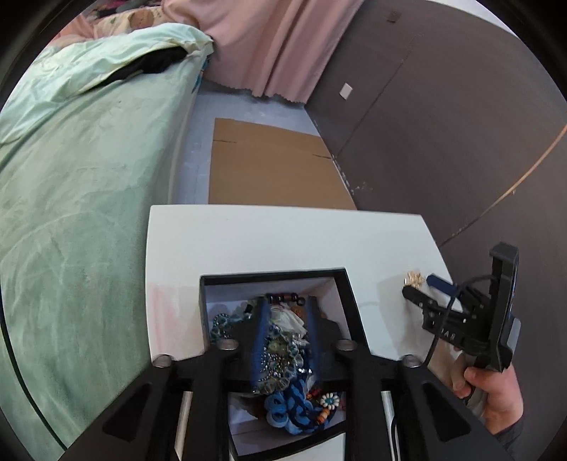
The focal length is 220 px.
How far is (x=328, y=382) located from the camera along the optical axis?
6.3 cm

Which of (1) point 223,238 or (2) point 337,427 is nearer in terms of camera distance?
(2) point 337,427

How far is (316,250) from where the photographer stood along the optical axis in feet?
0.757

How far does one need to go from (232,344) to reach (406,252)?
0.963 feet

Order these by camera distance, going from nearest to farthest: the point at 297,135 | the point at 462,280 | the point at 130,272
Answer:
1. the point at 130,272
2. the point at 462,280
3. the point at 297,135

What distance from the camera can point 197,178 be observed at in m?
0.774

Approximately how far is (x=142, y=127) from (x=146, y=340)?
0.288m

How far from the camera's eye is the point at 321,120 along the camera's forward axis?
1262 mm

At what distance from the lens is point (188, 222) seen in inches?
7.52

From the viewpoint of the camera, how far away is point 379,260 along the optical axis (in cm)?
26.1

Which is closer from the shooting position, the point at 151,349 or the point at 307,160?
the point at 151,349

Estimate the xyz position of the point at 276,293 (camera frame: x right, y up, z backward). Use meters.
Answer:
(-0.007, -0.036, -0.166)

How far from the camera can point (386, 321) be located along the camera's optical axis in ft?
0.718

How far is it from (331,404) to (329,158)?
123.2cm

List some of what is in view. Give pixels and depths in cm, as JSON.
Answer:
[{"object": "open black jewelry box", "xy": [349, 301], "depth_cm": 14.9}]

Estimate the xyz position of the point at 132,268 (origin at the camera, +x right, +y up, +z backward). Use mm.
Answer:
(-134, -20, -157)

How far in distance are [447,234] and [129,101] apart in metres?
0.918

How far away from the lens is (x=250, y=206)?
228mm
